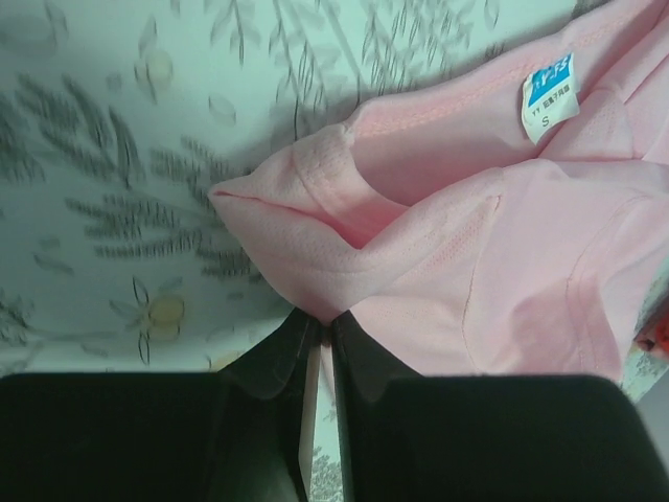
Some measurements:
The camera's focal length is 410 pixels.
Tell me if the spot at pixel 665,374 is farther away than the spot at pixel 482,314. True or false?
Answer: True.
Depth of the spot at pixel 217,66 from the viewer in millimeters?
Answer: 95mm.
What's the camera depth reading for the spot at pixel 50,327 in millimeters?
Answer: 107mm.
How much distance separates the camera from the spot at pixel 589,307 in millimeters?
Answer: 281mm.
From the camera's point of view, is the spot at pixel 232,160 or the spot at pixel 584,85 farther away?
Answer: The spot at pixel 584,85.
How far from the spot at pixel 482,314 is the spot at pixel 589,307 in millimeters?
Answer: 118mm.
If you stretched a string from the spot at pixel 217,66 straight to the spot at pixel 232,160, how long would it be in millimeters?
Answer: 23mm.
